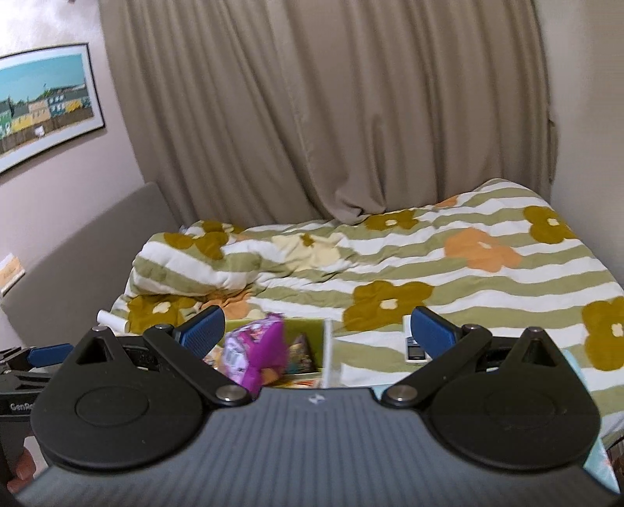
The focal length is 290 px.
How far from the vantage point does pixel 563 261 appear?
0.72 metres

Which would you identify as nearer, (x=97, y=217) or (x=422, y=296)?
(x=422, y=296)

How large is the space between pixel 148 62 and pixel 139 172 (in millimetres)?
631

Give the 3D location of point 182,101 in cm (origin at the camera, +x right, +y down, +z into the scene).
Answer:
(-67.1, -70.8, 123.1)

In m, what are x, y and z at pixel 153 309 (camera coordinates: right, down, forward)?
(-0.590, 0.244, 0.915)

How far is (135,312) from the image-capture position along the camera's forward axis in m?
0.88

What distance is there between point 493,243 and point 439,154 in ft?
1.85

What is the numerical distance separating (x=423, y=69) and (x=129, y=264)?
1588mm

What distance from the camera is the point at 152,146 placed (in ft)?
4.41

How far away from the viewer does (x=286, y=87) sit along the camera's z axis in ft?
3.50

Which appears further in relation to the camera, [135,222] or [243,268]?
[135,222]

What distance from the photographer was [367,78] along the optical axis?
3.432 feet

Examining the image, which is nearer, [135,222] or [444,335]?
[444,335]

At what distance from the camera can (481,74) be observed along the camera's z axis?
3.191 ft

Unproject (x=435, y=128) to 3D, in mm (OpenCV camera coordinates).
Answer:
(551, -525, 1191)

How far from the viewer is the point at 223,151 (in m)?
1.39

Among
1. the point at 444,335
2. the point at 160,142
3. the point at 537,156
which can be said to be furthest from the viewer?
the point at 160,142

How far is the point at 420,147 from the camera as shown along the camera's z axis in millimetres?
1205

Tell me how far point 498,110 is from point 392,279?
96.4 centimetres

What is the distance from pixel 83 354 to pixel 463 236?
1.04 m

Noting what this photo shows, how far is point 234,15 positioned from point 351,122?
745mm

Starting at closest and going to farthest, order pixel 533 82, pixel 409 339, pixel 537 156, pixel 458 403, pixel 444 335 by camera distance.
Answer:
pixel 458 403
pixel 444 335
pixel 409 339
pixel 533 82
pixel 537 156

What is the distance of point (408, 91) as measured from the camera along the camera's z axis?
108.4cm
